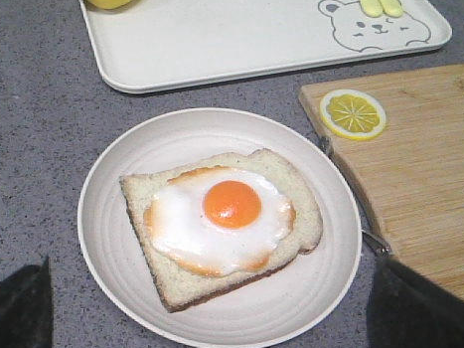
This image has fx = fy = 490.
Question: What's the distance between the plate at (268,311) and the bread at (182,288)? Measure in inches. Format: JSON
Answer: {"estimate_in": 2.4}

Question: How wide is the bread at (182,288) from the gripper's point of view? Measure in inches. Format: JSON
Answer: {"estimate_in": 5.2}

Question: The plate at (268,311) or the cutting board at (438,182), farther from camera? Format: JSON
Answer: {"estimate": "cutting board"}

